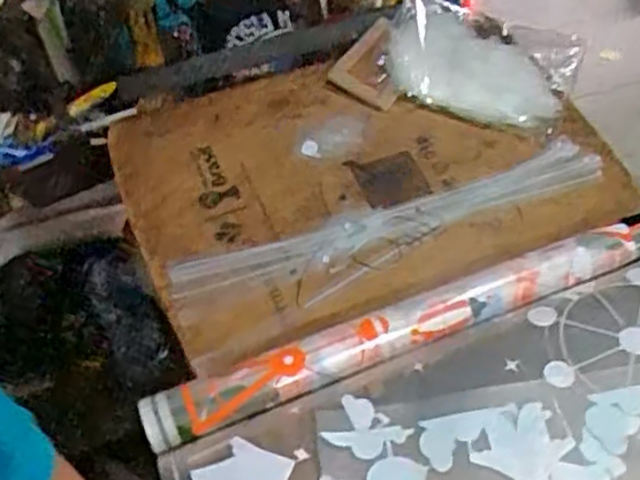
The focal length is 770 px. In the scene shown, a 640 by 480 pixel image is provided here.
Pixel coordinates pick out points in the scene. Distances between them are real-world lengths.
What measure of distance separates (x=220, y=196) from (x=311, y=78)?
204 millimetres

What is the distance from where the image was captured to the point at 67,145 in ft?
3.619

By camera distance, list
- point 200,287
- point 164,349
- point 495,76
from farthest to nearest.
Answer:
point 164,349, point 495,76, point 200,287

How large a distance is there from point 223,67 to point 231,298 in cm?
37.8

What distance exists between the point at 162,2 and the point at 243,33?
0.412ft

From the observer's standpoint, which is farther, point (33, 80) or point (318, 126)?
point (33, 80)

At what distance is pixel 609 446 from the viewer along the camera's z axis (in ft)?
2.165

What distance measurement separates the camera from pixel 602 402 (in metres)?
0.687

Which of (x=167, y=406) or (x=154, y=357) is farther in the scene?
(x=154, y=357)

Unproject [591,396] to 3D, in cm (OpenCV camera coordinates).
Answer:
(25.0, 14.4, 69.1)

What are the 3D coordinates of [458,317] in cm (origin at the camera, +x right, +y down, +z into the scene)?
(14.1, 7.8, 77.1)

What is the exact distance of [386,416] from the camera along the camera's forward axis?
702mm

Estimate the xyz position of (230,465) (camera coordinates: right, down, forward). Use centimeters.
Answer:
(-7.7, 19.6, 67.6)

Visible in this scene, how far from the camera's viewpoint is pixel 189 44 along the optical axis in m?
1.136

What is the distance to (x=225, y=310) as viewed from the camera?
836 millimetres

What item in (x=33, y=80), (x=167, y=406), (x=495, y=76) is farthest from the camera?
(x=33, y=80)

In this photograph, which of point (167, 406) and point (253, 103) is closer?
point (167, 406)

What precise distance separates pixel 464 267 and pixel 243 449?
0.314m

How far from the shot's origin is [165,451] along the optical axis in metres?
0.714

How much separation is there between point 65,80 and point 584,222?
74.2cm

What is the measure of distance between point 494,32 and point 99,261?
0.772 metres

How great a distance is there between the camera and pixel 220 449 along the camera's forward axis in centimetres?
69.1

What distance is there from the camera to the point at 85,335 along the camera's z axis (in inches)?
55.38
